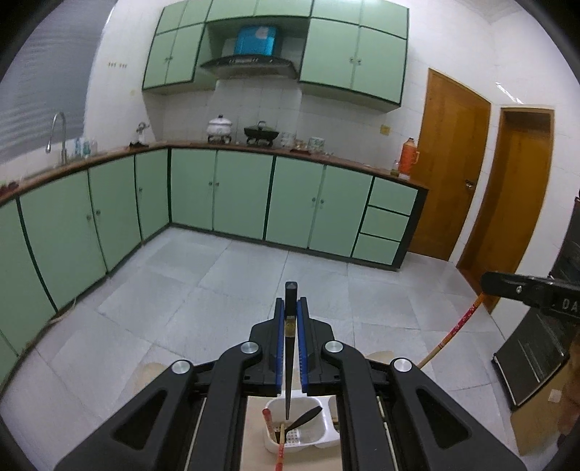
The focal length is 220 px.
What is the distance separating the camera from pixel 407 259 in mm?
2100

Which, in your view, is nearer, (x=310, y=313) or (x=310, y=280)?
(x=310, y=313)

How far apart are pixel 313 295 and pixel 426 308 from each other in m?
0.90

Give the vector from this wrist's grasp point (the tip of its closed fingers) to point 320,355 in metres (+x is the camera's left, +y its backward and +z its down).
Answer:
(-0.013, 0.050, 0.009)

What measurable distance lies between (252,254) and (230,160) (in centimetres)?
76.0

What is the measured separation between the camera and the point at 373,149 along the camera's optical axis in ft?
6.10

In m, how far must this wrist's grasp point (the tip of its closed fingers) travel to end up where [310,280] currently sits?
1.45

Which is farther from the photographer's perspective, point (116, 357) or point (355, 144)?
point (355, 144)

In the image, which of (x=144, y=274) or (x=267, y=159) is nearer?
(x=144, y=274)

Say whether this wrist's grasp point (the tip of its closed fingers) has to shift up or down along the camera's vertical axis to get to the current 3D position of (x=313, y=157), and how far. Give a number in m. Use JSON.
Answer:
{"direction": "up", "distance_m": 0.684}

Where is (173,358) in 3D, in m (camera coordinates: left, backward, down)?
(0.539, -0.834, 0.516)

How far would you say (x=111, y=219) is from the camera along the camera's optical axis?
3.631ft

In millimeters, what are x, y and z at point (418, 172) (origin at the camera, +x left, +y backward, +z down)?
(-1290, -1873, -742)

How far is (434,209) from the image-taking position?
2.01 metres

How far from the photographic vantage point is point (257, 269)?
1.59 m

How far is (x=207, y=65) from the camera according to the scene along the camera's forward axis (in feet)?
4.21

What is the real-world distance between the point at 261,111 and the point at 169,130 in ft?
3.60

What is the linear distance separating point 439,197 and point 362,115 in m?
1.18

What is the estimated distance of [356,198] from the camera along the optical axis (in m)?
1.58

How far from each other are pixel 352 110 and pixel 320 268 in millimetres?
1468

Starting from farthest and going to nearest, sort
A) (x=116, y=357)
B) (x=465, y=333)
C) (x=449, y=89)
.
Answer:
(x=449, y=89), (x=465, y=333), (x=116, y=357)

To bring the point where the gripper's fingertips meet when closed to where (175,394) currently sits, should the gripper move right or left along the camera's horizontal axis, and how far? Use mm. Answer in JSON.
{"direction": "left", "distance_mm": 39}

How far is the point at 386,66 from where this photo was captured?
1.14m

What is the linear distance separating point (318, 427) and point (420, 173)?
90.76 inches

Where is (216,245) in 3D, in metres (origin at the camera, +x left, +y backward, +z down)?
(0.601, -1.777, -0.013)

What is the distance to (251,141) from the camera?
179.5 centimetres

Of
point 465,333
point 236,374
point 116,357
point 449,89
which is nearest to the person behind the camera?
point 236,374
